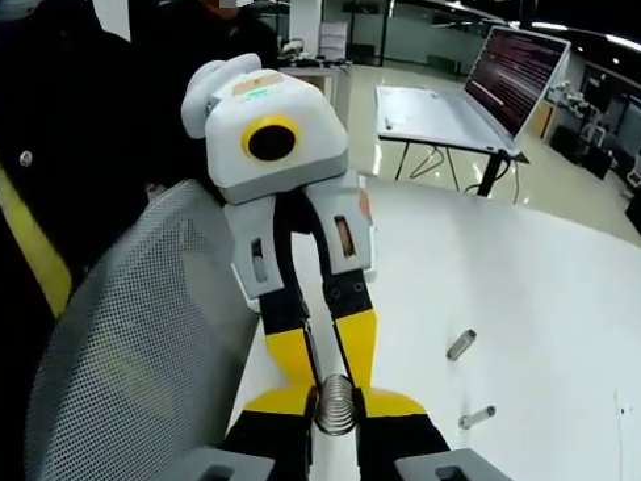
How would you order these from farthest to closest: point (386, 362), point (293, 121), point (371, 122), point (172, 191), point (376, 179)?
1. point (371, 122)
2. point (376, 179)
3. point (386, 362)
4. point (172, 191)
5. point (293, 121)

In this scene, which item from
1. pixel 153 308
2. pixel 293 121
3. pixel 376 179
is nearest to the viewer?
pixel 293 121

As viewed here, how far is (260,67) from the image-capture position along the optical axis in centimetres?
14.5

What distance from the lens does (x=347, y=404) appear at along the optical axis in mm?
99

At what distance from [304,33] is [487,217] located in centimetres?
641.9

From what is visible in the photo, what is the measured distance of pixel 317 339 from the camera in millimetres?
308

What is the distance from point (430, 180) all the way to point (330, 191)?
201.4cm

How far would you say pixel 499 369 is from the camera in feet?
0.867

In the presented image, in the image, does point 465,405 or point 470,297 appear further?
point 470,297

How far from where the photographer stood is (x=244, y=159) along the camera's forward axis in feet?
0.433

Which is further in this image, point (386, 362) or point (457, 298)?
point (457, 298)

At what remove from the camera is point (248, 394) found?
0.840ft

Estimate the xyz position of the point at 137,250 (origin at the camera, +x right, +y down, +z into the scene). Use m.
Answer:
(-0.168, 0.005, 0.215)

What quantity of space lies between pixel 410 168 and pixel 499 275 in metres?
1.895

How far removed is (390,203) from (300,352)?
0.417 metres

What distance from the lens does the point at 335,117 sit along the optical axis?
13.2 cm

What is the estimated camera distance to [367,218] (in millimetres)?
154

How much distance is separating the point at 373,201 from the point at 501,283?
0.266 m

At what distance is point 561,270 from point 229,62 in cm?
59.1

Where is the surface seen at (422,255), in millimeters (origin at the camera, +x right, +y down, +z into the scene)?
(155, 21, 404)

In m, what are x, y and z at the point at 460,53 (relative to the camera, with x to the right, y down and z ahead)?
(2.592, -3.678, 3.941)

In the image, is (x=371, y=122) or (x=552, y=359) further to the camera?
(x=371, y=122)

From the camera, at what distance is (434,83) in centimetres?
421.8
